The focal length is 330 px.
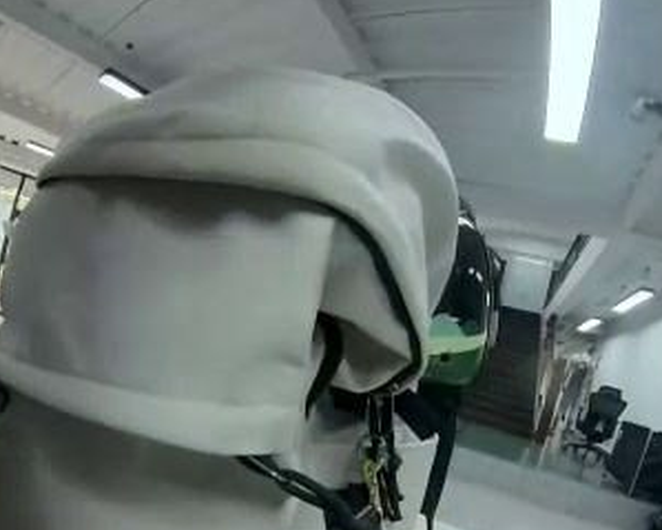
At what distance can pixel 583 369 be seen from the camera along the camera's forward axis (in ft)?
10.682

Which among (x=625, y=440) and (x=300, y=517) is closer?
(x=300, y=517)

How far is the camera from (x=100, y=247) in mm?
159

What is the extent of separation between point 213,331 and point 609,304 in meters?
5.166

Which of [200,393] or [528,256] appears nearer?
[200,393]

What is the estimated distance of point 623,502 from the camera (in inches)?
67.65

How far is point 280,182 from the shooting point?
5.24 inches

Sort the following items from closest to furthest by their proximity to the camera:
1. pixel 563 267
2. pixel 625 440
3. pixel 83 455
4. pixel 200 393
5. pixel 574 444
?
pixel 200 393 < pixel 83 455 < pixel 625 440 < pixel 574 444 < pixel 563 267

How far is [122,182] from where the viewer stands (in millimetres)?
174

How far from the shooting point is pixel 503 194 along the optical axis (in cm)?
302.1

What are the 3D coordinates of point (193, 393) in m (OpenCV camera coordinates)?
(-0.049, 0.042, 0.107)

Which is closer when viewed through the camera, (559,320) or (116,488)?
(116,488)

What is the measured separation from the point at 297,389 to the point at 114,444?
94 mm

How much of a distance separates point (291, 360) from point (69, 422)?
0.413 ft

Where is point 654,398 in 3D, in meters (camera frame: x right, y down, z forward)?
(3.491, 1.159, 2.415)

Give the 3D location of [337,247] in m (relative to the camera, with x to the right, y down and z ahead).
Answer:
(0.003, -0.007, 0.134)

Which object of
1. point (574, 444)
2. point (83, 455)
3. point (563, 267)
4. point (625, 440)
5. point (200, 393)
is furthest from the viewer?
point (563, 267)

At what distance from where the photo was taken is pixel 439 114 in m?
2.523

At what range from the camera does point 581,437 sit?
2778 mm

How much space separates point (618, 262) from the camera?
2.955 meters

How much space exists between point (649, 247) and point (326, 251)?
370.7cm

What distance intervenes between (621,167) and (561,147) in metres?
0.504

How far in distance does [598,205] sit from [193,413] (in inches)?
139.13
